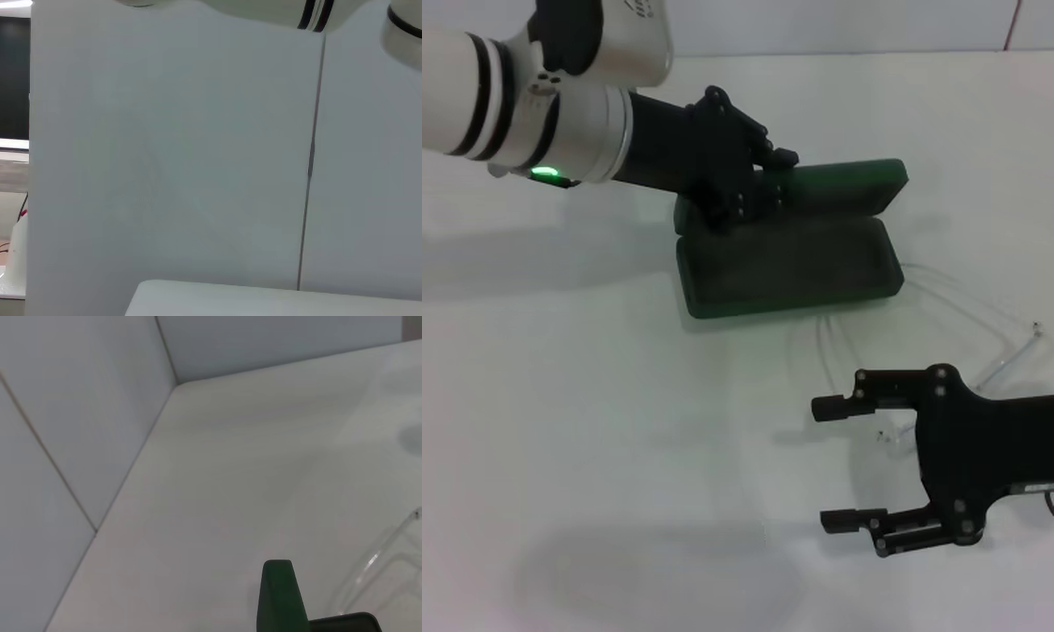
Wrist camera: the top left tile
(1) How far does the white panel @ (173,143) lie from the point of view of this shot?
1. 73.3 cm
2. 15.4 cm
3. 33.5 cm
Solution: 1
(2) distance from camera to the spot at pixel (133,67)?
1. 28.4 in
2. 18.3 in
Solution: 1
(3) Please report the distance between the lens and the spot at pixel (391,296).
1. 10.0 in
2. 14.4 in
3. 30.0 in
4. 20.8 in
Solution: 3
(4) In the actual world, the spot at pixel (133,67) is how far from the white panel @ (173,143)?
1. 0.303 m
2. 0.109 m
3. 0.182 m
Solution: 2
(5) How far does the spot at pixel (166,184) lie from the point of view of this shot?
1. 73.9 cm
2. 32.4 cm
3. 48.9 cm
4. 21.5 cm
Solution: 1
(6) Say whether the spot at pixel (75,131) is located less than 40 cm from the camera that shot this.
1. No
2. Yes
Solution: 1
